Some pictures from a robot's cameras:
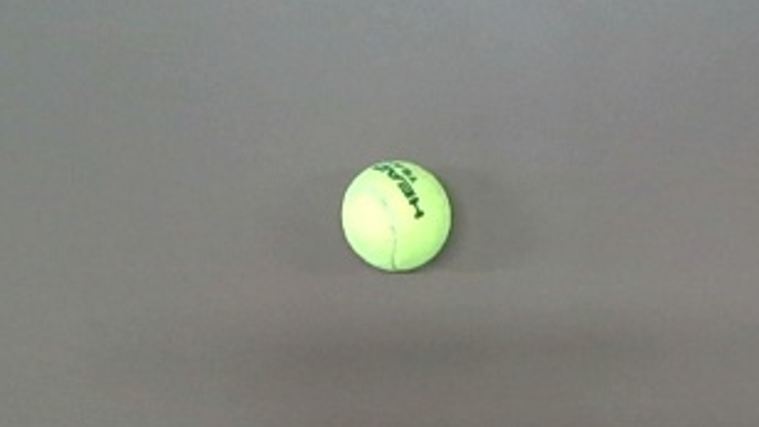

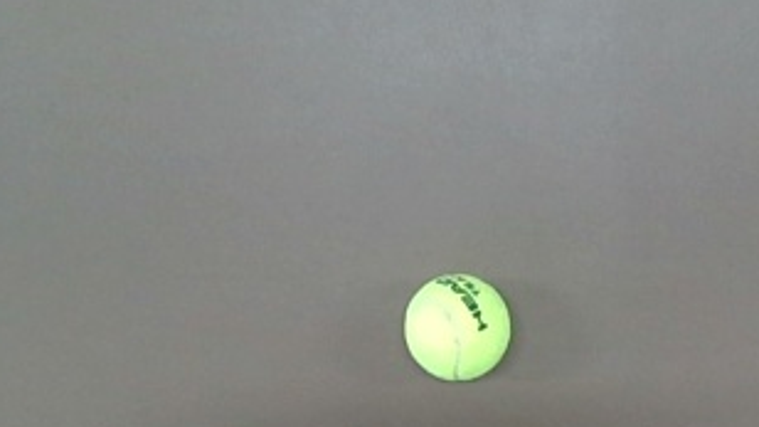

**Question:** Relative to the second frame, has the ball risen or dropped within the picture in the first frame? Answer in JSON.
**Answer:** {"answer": "risen"}

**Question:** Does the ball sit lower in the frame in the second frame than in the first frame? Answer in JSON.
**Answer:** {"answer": "yes"}

